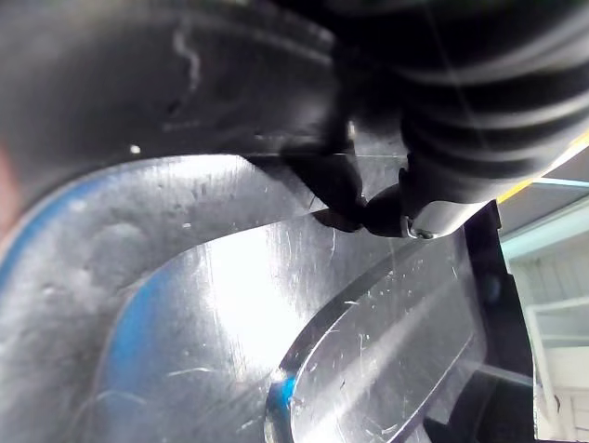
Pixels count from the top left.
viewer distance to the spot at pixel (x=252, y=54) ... 65 millimeters.
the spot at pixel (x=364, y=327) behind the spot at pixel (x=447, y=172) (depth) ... 54 millimeters.
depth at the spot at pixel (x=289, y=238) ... 98 millimeters.
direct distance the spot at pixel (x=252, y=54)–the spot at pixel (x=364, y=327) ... 111 millimeters.
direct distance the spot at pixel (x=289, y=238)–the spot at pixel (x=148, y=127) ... 52 millimeters.
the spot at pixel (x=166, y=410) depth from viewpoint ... 72 millimeters.
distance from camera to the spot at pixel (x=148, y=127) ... 69 millimeters.
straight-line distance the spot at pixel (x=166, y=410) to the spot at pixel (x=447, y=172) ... 94 millimeters.
